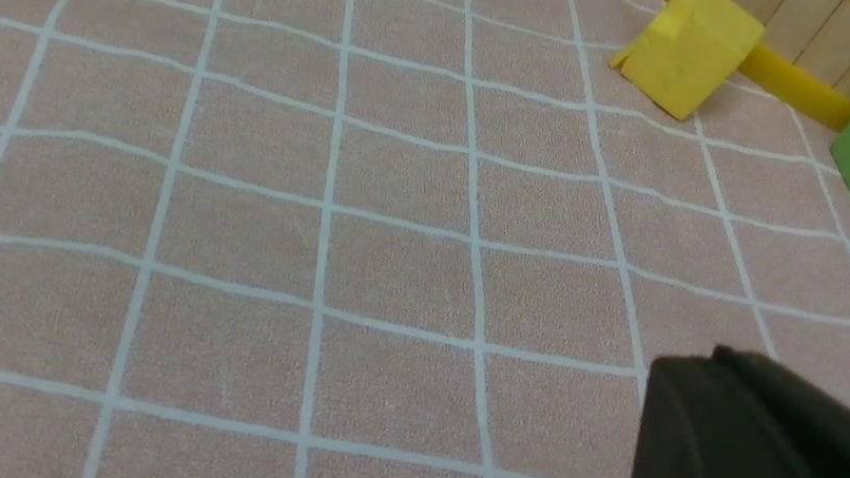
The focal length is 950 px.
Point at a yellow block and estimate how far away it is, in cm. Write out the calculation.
Position in the image: (696, 42)
Edge pixels: (645, 93), (733, 3)
Size in the image = √((733 - 645)² + (93 - 3)²) = 126 px
Physical size ≈ 4.7 cm
Distance = focal length · physical size / size in the image = 950 · 4.7 / 126 = 35.4 cm
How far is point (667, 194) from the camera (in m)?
0.337
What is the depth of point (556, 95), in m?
0.359
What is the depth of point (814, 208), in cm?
35.6
